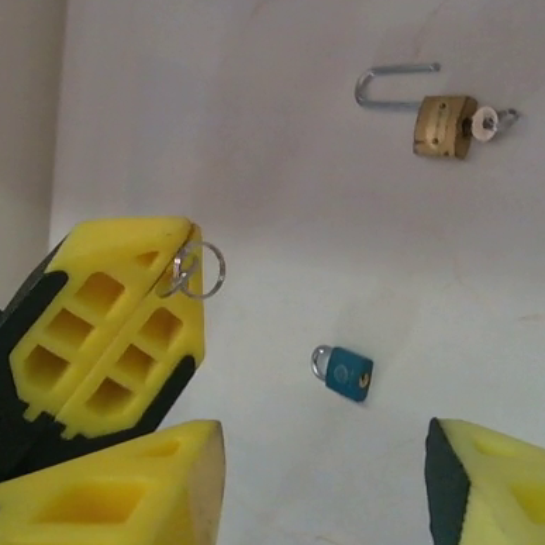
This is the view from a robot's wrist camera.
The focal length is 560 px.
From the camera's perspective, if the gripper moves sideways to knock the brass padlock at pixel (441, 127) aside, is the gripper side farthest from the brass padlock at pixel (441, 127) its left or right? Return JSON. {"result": "left"}
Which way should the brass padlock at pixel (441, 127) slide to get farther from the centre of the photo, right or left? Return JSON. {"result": "right"}
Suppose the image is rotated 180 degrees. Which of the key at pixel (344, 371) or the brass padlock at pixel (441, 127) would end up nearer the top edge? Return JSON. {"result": "the key"}
